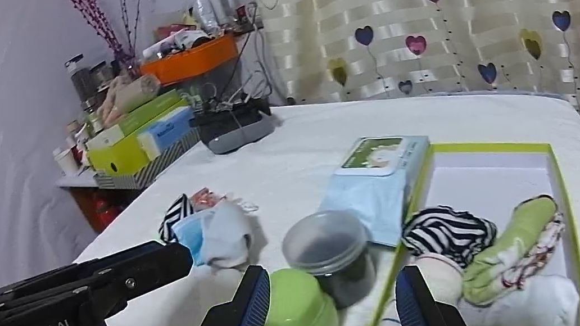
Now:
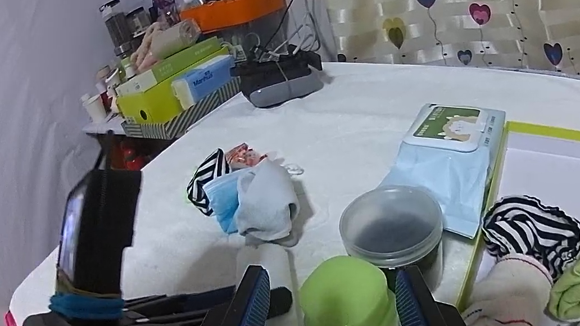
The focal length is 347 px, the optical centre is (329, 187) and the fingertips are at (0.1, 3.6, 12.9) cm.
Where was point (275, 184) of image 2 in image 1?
[232, 219]
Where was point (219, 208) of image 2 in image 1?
[187, 244]
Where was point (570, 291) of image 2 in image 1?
[477, 278]
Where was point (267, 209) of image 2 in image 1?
[226, 241]
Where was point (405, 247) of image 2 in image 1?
[332, 256]
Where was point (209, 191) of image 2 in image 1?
[178, 230]
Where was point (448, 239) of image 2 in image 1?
[376, 249]
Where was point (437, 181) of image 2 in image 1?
[363, 203]
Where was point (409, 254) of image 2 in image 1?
[336, 262]
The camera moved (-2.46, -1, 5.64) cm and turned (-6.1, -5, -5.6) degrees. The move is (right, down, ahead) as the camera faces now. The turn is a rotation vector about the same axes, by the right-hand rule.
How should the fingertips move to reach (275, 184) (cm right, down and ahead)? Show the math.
Same point in image 1: (232, 219)
Lens distortion: too large to triangulate
Estimated depth ≈ 31.2 cm
Right of the camera = (x - centre x) × depth / focal length = (275 - 329) × 31.2 / 347 = -4.9 cm
Down from the camera = (y - centre y) × depth / focal length = (184 - 187) × 31.2 / 347 = -0.3 cm
From the fingertips = (right, down, depth) - fingertips = (-4.9, -0.3, 31.2) - (0.1, 3.6, 12.9) = (-5.0, -3.9, 18.3) cm
Between the fingers? no
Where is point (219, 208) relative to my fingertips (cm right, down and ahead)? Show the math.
Same point in image 1: (187, 244)
Lens distortion: too large to triangulate
Estimated depth ≈ 33.1 cm
Right of the camera ≈ -10.9 cm
Down from the camera ≈ 2.0 cm
From the fingertips = (right, down, depth) - fingertips = (-10.9, 2.0, 33.1) - (0.1, 3.6, 12.9) = (-11.0, -1.6, 20.2) cm
Between the fingers? no
